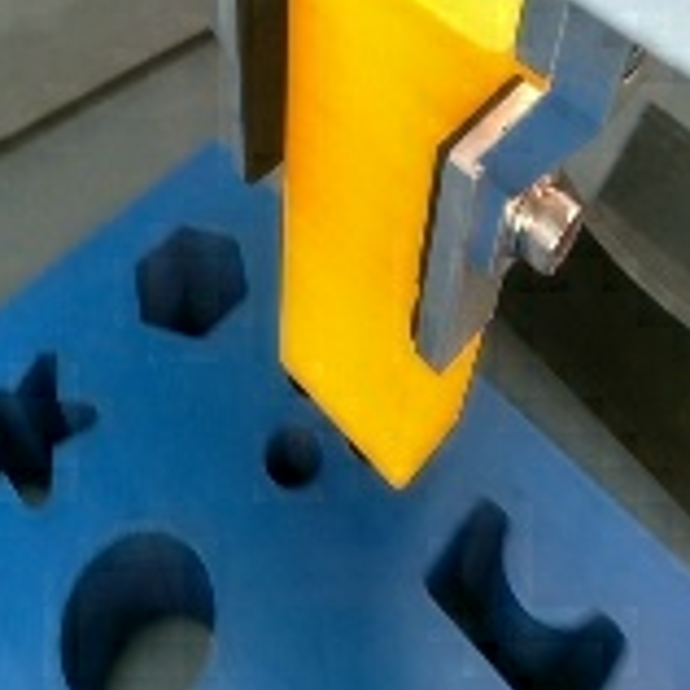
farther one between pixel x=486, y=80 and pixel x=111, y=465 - pixel x=111, y=465
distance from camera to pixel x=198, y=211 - 262mm
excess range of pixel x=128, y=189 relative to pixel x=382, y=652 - 156mm
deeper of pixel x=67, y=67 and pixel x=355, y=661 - pixel x=67, y=67
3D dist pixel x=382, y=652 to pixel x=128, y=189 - 230mm
